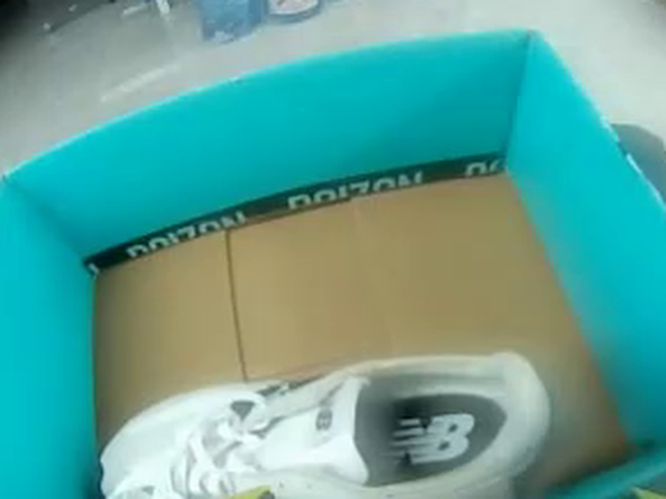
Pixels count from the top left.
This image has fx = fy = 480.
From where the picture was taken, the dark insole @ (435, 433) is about 0.26 meters away.
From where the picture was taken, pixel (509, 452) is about 0.21 meters away.
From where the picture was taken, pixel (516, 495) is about 0.27 meters away.
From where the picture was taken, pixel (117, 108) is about 1.93 meters away.
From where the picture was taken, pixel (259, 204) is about 0.41 meters away.
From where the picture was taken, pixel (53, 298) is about 0.34 meters away.
